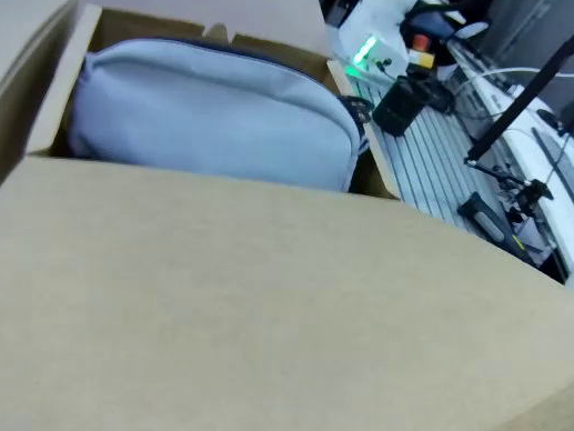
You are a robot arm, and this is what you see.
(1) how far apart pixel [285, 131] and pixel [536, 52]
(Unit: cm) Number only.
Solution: 337.1
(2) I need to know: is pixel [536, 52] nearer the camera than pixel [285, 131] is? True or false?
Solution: false
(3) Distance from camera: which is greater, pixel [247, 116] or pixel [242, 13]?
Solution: pixel [242, 13]
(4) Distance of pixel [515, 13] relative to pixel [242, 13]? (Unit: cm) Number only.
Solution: 327.4
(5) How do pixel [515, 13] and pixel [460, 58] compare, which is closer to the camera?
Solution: pixel [460, 58]
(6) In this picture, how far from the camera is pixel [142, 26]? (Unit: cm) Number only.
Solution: 29.6
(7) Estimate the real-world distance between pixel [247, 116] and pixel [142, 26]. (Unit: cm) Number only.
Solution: 14.5
